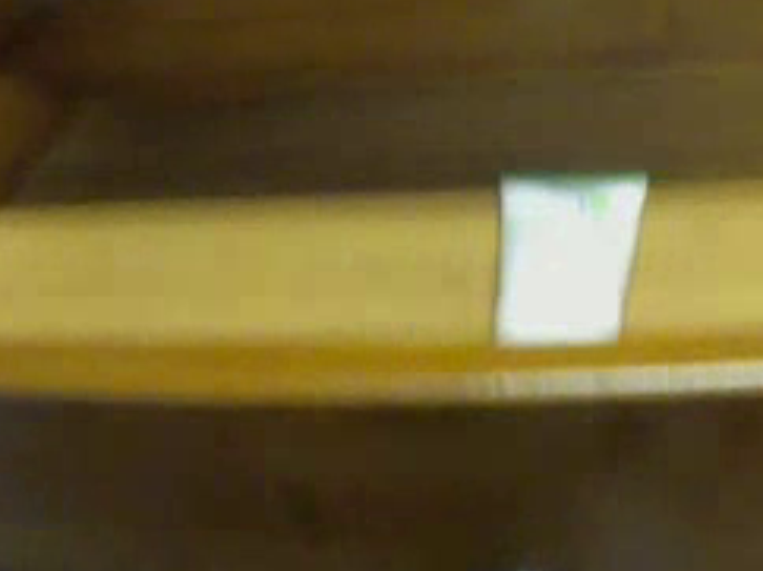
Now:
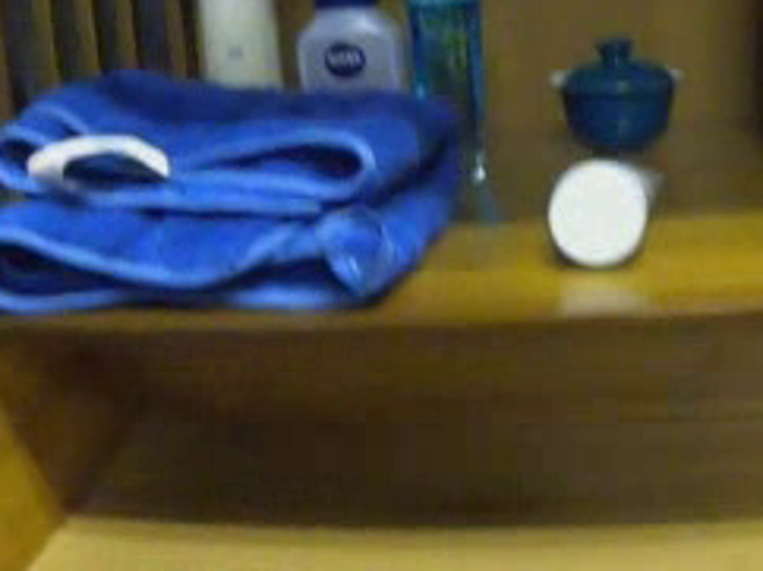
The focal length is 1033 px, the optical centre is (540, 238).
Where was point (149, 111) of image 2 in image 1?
out of view
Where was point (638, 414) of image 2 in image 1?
[592, 87]
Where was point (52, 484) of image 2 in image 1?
out of view
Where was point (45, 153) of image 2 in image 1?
out of view
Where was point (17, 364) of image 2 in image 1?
out of view
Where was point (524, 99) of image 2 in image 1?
out of view
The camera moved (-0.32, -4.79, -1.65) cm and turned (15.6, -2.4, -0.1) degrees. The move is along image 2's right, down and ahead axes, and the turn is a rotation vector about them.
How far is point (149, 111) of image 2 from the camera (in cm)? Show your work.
In image 1: out of view, so can't triangulate
Estimated depth ≈ 44.2 cm
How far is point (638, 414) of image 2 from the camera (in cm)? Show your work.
In image 1: (592, 87)
Lens distortion: too large to triangulate
Estimated depth ≈ 49.3 cm
